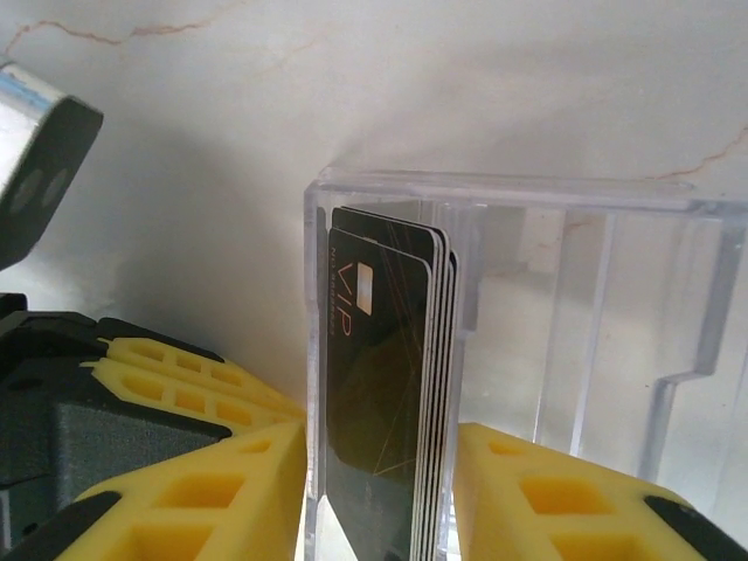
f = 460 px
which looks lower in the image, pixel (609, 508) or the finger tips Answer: pixel (609, 508)
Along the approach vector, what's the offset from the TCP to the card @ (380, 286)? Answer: 1.1 cm
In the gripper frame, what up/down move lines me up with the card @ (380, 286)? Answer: 3.1 cm up
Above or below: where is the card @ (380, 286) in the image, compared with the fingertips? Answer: above
